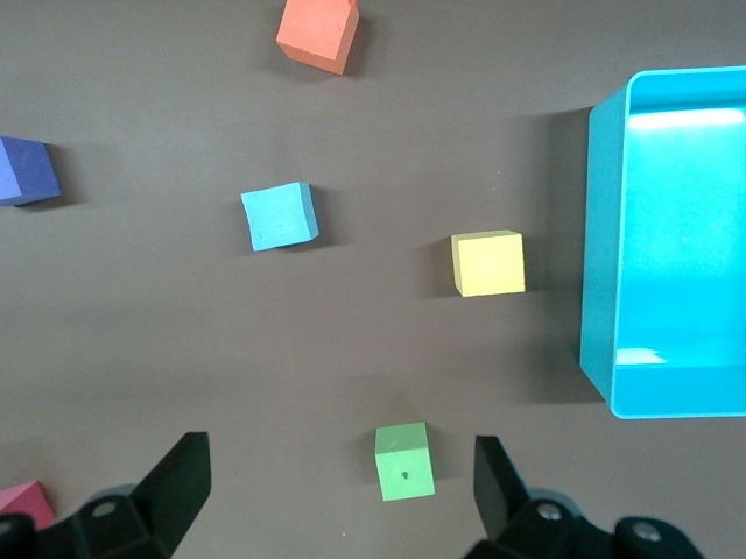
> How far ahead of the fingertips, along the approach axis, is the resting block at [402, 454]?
327 millimeters
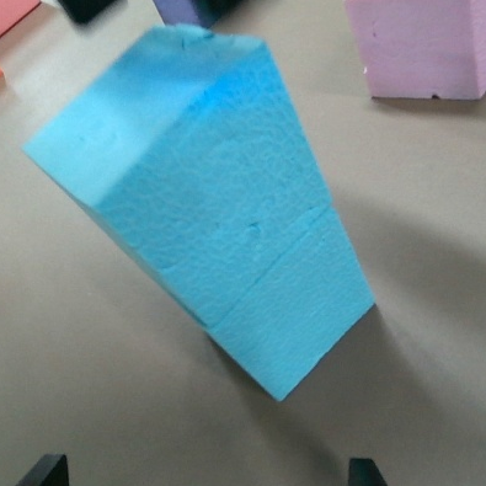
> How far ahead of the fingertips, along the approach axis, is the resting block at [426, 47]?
98 millimeters
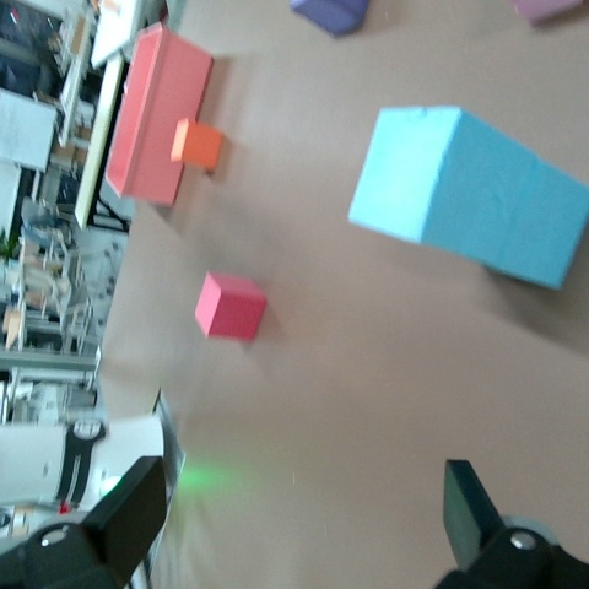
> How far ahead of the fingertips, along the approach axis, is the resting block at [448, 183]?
59 millimeters
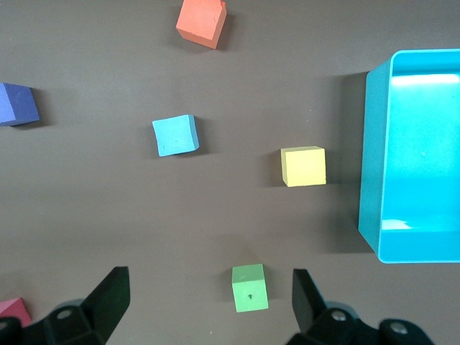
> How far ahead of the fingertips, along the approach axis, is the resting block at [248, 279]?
332 millimeters
